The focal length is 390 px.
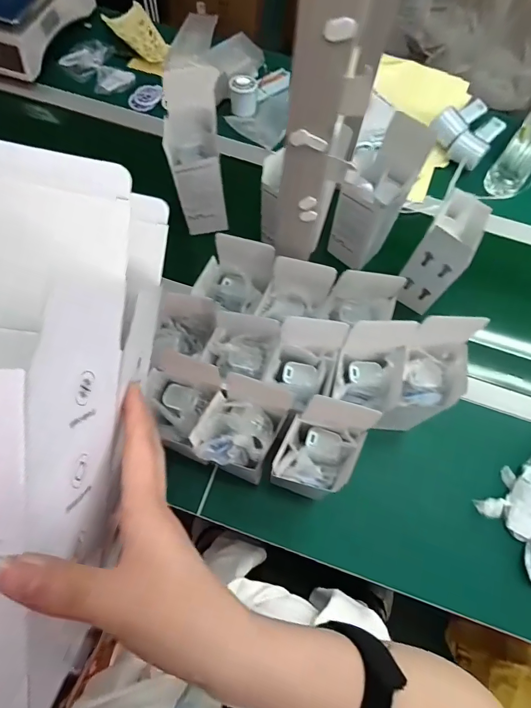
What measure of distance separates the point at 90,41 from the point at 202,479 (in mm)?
997

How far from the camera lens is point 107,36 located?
0.90 meters

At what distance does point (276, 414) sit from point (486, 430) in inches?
16.16

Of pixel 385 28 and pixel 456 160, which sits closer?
pixel 385 28

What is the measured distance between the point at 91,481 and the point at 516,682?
1.21m

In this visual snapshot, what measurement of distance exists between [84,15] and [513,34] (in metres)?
1.27

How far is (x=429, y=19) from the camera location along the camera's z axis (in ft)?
4.63

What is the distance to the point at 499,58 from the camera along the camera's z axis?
1.27 m

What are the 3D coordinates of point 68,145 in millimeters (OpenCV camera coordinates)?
(-481, -509, 960)

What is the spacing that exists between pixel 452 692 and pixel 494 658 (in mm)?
1003

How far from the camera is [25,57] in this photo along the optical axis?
786mm

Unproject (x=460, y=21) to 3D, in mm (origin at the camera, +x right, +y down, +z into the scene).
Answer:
(676, -1152, 1362)

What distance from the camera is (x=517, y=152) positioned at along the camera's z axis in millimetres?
691

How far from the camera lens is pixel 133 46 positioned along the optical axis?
2.883 feet

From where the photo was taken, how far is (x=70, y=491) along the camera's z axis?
17.4 centimetres

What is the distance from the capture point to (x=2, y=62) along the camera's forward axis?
2.648 feet

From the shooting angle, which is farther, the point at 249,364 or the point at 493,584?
the point at 493,584

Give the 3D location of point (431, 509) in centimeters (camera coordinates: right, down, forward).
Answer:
(28.6, 26.8, 68.0)

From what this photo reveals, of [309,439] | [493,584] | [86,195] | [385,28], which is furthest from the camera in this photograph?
[493,584]

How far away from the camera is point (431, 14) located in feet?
4.62

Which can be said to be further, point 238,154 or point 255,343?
point 238,154

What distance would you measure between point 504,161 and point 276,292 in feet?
1.83

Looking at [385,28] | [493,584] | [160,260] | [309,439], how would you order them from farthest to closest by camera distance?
[493,584]
[385,28]
[309,439]
[160,260]
